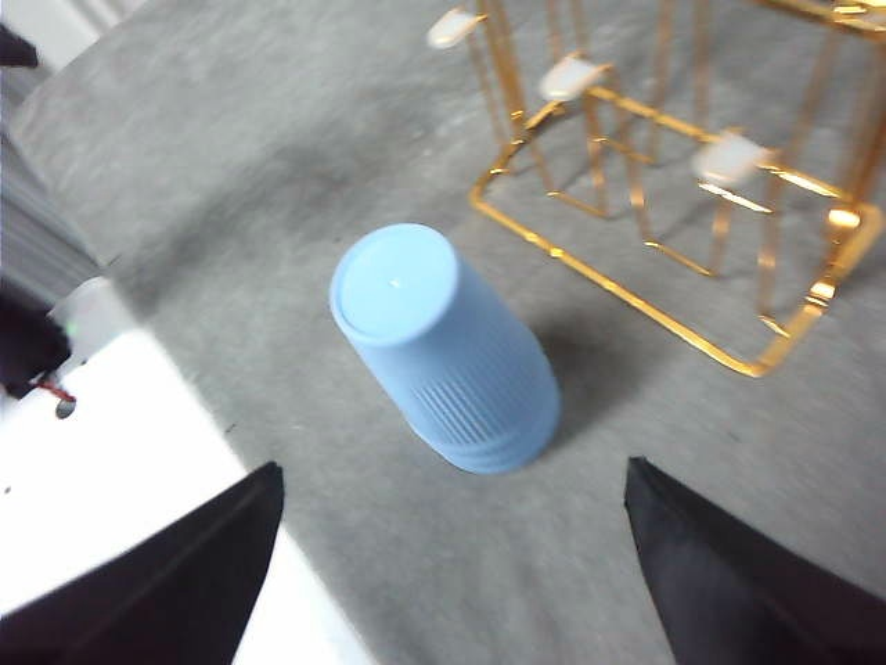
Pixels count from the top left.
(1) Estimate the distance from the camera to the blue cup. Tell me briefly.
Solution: 26.7 cm.
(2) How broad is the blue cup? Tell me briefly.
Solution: Something like 6.7 cm.
